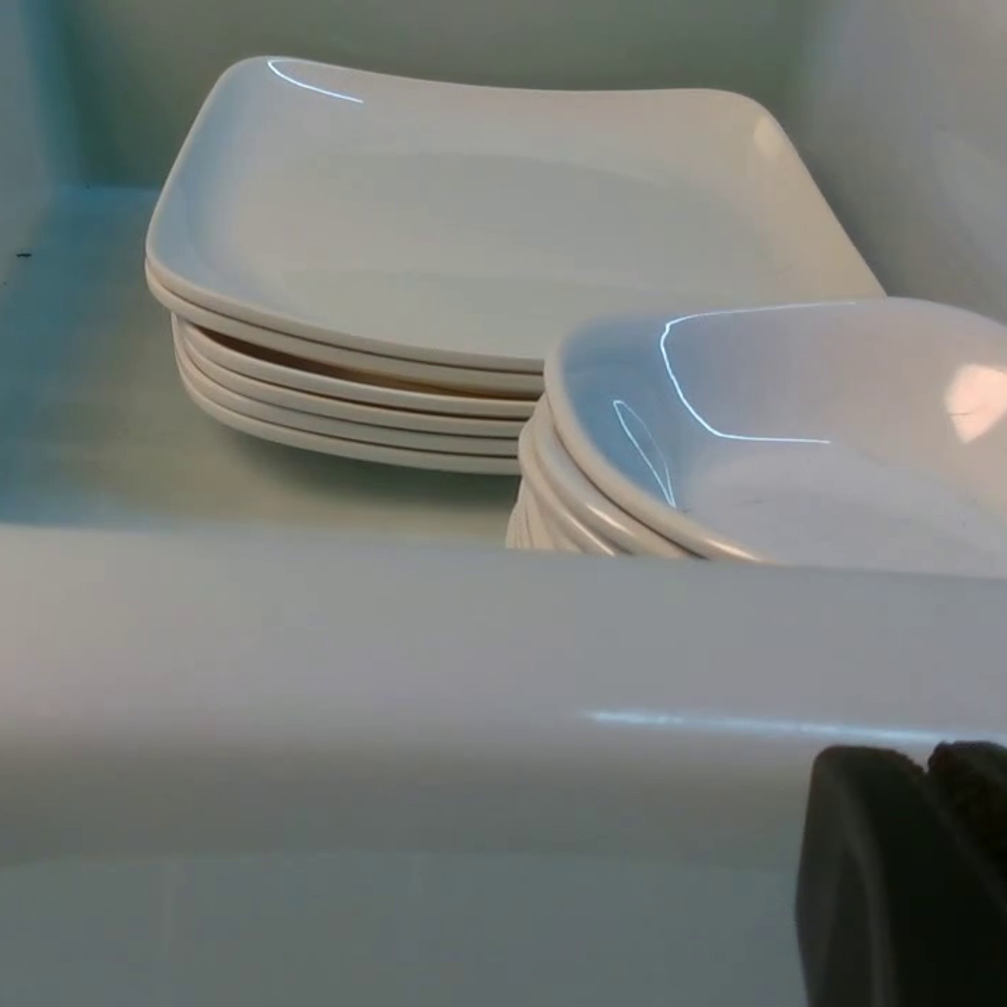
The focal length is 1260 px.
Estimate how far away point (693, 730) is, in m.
0.12
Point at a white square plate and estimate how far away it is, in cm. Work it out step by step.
Location: (402, 218)
Endpoints: (161, 197), (855, 249)
Span in the image = sqrt((855 - 161)^2 + (249 - 197)^2) = 696 px
Actual span ≈ 24.1 cm
Depth = focal length * actual span / span in the image = 1260 * 24.1 / 696 = 43.6 cm
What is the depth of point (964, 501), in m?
0.28
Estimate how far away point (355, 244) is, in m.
0.44
